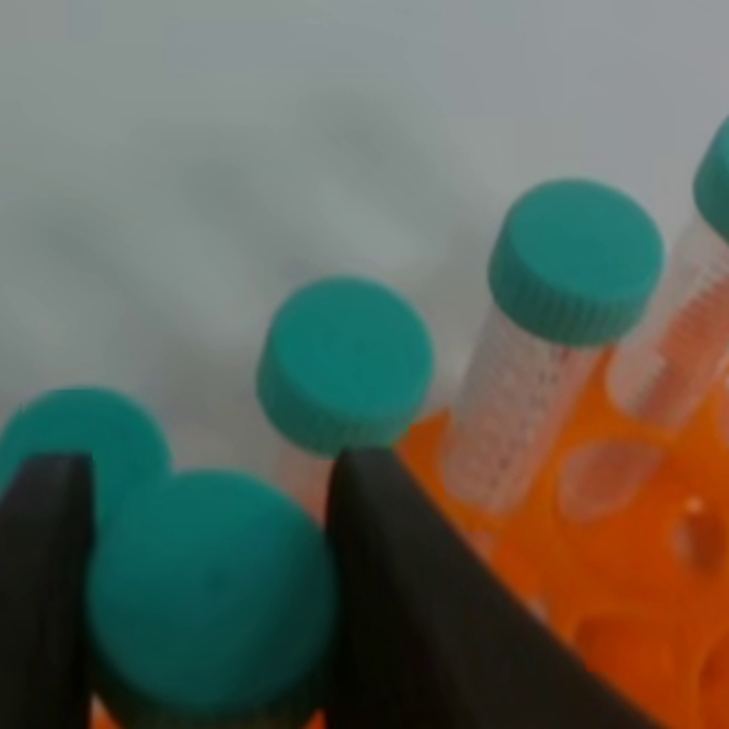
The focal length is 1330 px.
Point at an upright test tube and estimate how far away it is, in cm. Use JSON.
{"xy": [205, 613], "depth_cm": 10.3}
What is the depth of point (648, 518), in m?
0.236
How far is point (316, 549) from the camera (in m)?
0.108
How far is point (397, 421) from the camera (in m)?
0.154
